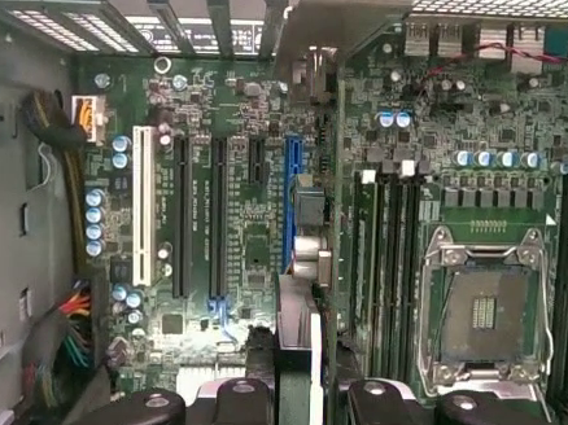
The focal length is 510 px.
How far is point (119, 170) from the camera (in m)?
0.279
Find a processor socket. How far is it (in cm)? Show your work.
Location: (484, 315)
Edges: (421, 311), (548, 313)
Size in pixels = sqrt((548 - 421)^2 + (313 - 311)^2) = 127 px
Real size: about 7.8 cm
Depth = focal length * real size / size in pixels = 510 * 7.8 / 127 = 31.3 cm
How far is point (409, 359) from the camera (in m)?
0.299
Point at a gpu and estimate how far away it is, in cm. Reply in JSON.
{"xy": [302, 354], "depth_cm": 12.9}
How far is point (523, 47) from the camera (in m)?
0.259
